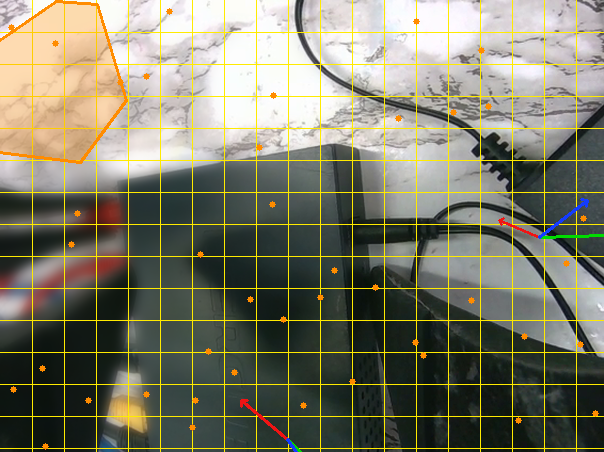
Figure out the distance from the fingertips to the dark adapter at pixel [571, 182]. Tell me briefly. The distance from the fingertips to the dark adapter at pixel [571, 182] is 3.8 inches.
